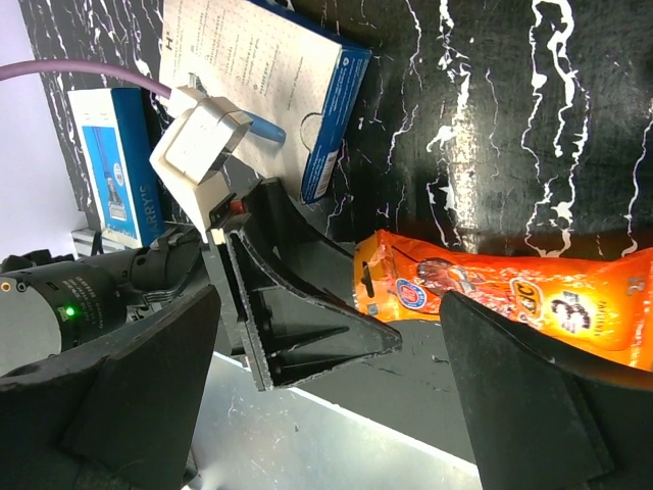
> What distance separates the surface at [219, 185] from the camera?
Roughly 22.8 centimeters.
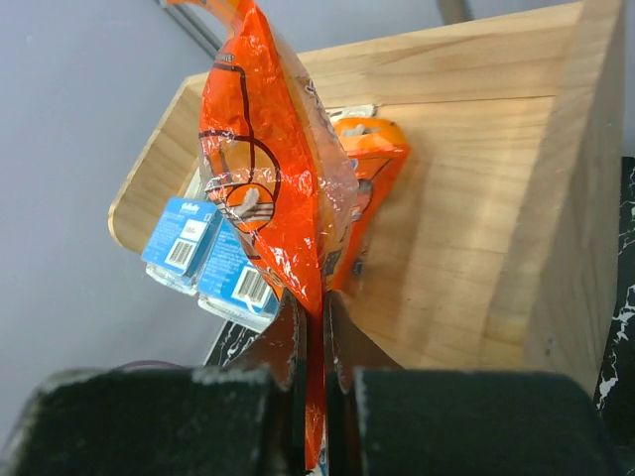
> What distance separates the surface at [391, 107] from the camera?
Roughly 29.9 centimeters.
